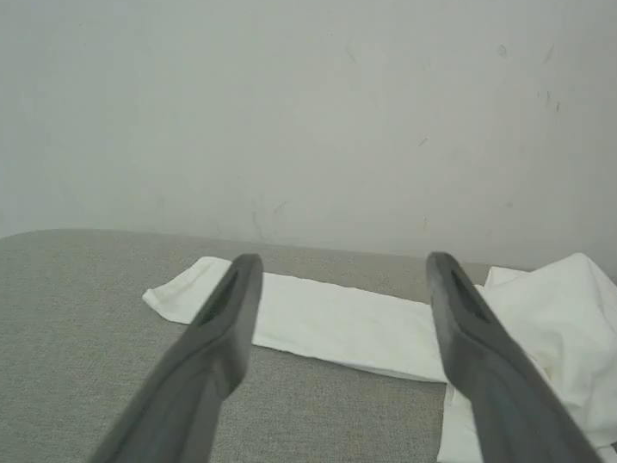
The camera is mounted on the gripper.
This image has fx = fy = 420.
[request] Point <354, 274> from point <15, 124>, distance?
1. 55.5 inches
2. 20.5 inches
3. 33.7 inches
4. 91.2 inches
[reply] 2
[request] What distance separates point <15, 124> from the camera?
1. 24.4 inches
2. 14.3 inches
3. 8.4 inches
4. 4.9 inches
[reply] 1
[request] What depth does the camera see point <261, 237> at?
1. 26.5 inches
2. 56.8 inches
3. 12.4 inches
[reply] 1
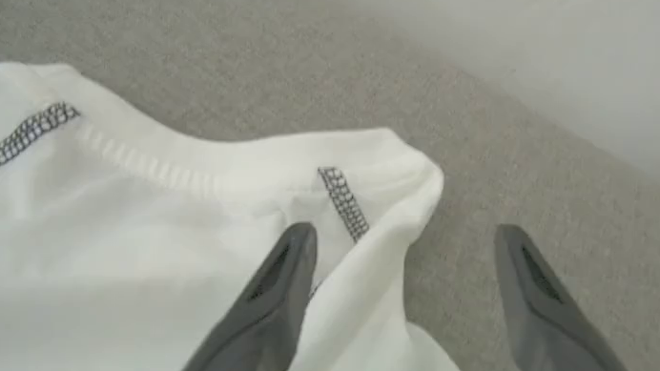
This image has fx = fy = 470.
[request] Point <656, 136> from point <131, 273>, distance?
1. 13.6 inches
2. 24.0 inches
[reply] 1
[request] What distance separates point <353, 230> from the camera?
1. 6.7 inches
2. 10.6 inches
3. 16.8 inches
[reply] 1
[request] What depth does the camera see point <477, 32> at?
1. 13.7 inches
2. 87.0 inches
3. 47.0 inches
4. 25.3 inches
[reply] 1
